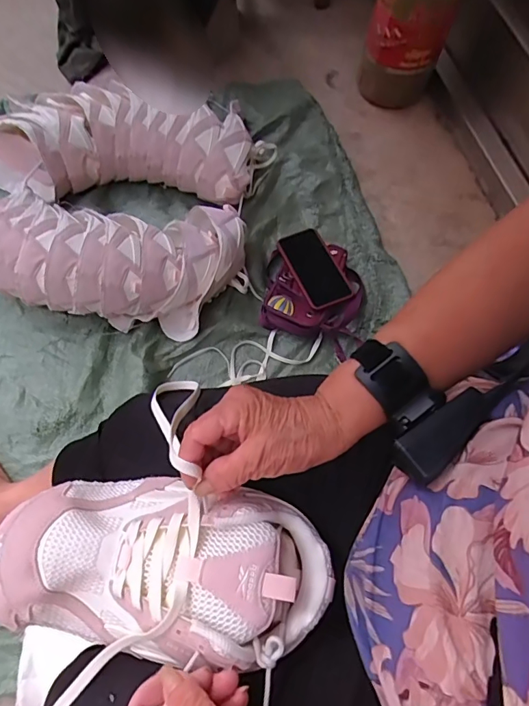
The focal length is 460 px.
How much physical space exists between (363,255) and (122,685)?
784 mm

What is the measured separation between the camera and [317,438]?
0.995 feet

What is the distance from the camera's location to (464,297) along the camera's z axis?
309mm

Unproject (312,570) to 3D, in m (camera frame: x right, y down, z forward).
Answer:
(0.035, 0.161, 0.336)

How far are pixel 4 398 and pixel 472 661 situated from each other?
0.733 meters

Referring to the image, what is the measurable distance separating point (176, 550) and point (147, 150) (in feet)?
2.364

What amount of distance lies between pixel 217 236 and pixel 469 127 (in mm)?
714

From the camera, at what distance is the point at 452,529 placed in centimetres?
28.2

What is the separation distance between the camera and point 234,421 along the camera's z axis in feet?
1.001

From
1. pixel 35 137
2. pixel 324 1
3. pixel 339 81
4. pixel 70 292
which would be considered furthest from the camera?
pixel 324 1

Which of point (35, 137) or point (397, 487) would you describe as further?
point (35, 137)

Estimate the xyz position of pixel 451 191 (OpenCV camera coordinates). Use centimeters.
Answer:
(40.3, -34.8, 103.1)

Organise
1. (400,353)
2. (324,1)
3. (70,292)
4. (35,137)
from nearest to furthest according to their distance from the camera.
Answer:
(400,353)
(70,292)
(35,137)
(324,1)

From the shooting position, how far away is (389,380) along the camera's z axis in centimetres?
30.4

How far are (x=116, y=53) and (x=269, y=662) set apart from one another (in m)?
1.273

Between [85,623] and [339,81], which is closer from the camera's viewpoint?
[85,623]

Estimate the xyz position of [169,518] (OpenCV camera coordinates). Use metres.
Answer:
(-0.070, 0.122, 0.329)

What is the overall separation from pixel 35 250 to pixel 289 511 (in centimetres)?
57.0

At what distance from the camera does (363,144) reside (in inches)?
40.42

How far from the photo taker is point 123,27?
1.021m

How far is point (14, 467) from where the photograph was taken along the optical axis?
2.290 feet

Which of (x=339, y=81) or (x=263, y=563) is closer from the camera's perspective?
(x=263, y=563)

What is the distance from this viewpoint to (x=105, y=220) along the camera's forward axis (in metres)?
0.727
